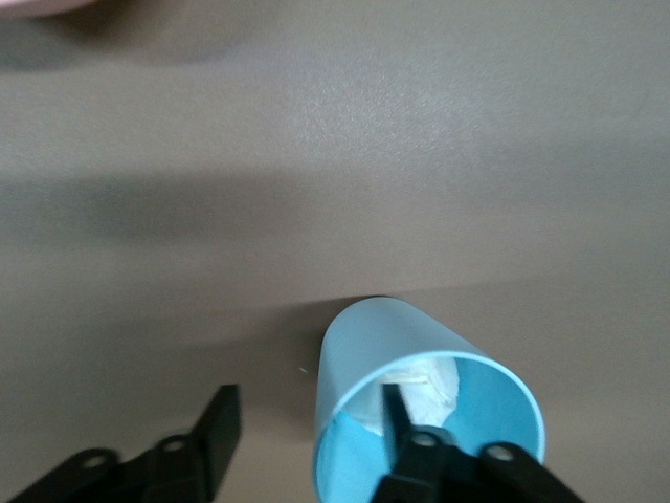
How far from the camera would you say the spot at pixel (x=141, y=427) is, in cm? From the lens, the spot at pixel (x=141, y=427) is about 19.7 cm away.
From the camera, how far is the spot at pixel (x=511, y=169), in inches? Measured from the camera, the spot at pixel (x=511, y=169) is 7.5 in away.
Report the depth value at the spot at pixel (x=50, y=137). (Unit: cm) The spot at pixel (x=50, y=137) is at a depth of 16.4 cm.
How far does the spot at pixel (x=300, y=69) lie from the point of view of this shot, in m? In camera coordinates, the spot at pixel (x=300, y=69) has a depth of 0.170 m.
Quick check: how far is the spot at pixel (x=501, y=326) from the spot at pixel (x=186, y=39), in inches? Going straight from the spot at pixel (x=501, y=326) to the spot at pixel (x=186, y=39) covers 7.8 in.
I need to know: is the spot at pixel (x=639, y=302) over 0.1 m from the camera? Yep
